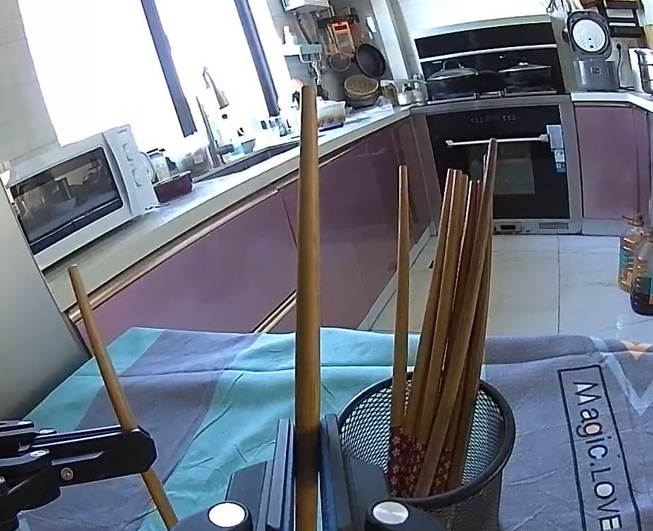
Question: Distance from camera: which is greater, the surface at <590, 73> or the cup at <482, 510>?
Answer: the surface at <590, 73>

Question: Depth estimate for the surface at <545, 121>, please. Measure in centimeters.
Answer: ~188cm

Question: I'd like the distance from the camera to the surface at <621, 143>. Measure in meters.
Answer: ~1.72m

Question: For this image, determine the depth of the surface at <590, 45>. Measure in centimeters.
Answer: ~183cm

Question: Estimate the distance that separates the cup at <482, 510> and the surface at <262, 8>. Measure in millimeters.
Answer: ~2477mm

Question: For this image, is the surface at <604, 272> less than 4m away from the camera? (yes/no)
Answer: yes

